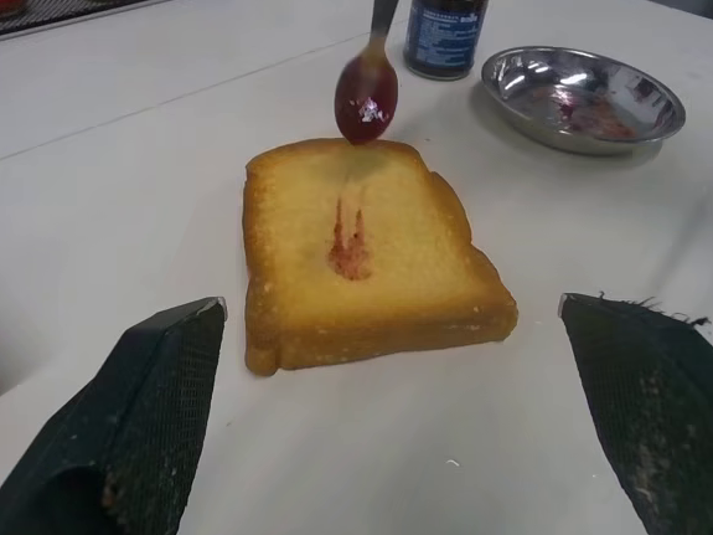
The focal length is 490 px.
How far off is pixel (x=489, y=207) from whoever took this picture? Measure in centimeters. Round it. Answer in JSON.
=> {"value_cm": 28}
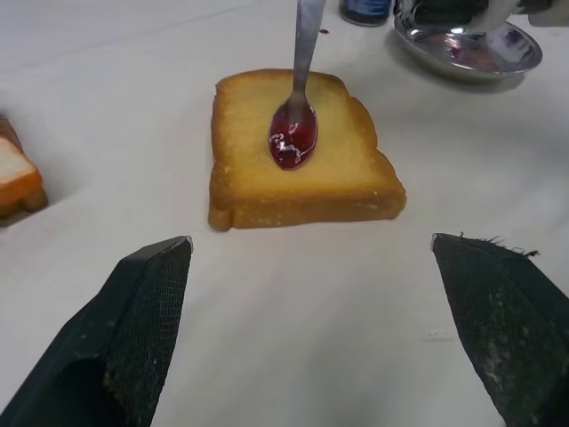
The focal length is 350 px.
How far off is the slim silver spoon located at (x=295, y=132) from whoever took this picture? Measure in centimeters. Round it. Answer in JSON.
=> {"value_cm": 20}
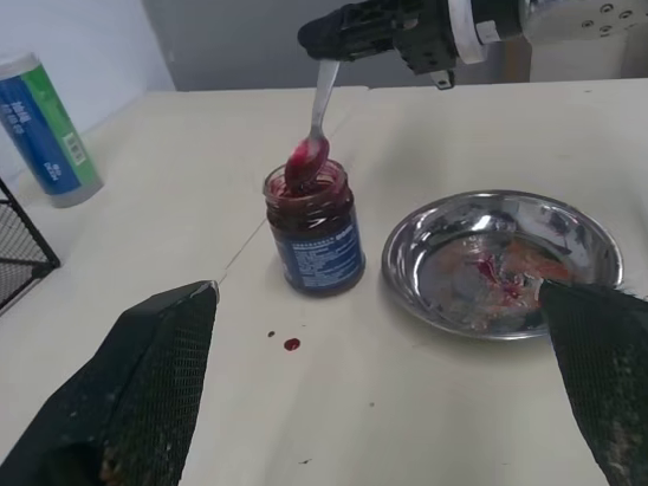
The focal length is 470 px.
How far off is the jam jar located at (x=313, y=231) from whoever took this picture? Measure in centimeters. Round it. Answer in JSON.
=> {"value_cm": 29}
